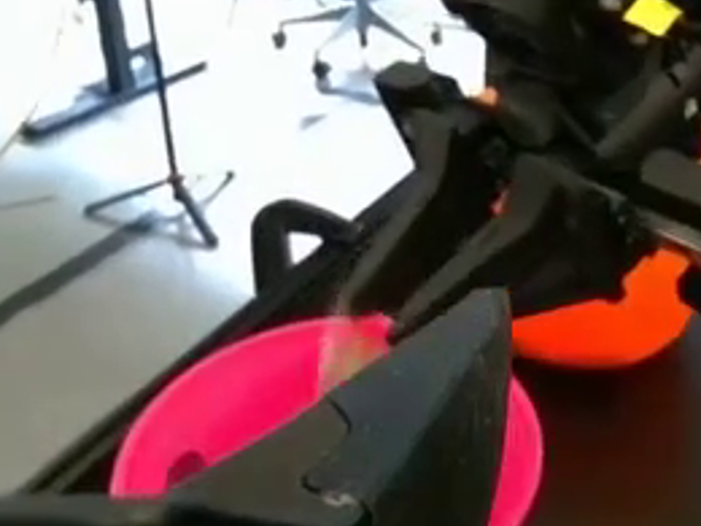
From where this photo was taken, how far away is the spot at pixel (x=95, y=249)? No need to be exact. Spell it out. two thousand three hundred thirty-four millimetres
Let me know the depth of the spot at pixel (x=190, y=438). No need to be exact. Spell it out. three hundred sixty-seven millimetres
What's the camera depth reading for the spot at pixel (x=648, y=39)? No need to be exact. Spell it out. two hundred eighty-one millimetres
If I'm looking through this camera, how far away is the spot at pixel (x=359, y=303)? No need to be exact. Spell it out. three hundred seventeen millimetres
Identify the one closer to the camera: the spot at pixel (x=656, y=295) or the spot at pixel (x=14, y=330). the spot at pixel (x=656, y=295)
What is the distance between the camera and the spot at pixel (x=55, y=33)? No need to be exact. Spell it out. three thousand five hundred eighty-six millimetres
